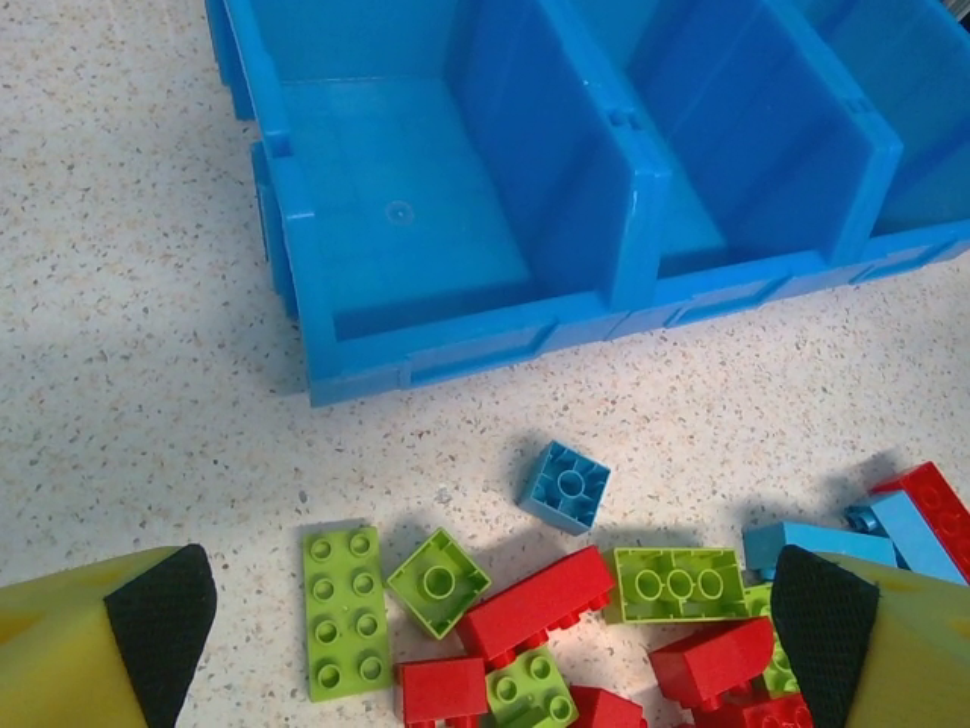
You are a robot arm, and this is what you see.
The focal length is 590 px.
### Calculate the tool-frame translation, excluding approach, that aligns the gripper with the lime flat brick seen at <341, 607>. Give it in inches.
left by 2.4, down by 4.9

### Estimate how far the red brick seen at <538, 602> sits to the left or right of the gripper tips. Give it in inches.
right by 0.7

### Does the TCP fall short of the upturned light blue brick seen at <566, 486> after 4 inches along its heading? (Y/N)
Y

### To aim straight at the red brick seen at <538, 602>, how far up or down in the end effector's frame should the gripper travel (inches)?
down by 4.8

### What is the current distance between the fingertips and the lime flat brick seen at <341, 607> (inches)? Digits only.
6.7

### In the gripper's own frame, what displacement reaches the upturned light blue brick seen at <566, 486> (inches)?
right by 1.4, down by 4.2, forward by 6.2

